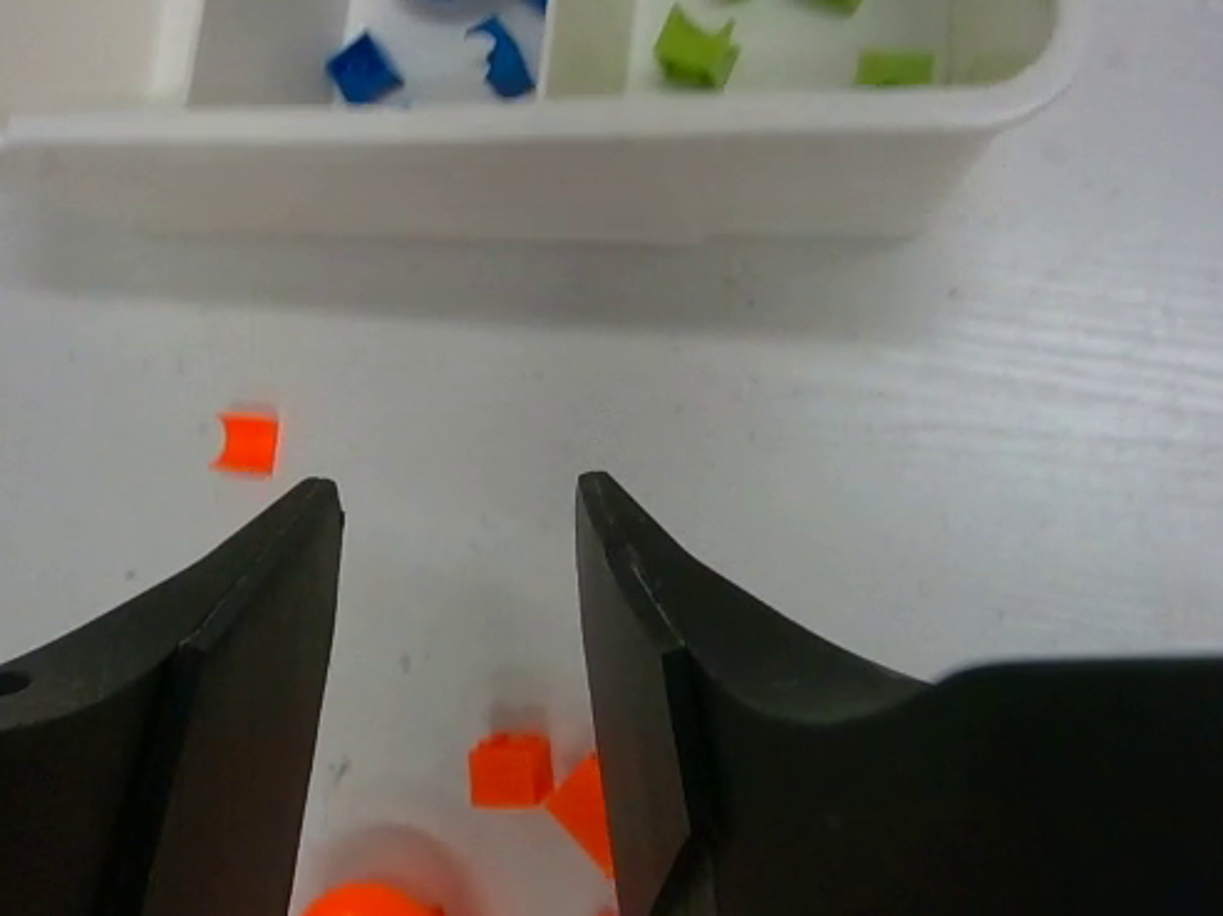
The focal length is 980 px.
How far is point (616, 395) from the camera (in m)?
0.248
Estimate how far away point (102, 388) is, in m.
0.306
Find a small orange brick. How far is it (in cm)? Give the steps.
Location: (512, 765)
Endpoints: (470, 770), (551, 770)
Size in the image = 551 - 470 = 81 px
Physical size ≈ 1.9 cm
Distance = focal length · physical size / size in the image = 980 · 1.9 / 81 = 23.0 cm
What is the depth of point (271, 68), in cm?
25.4
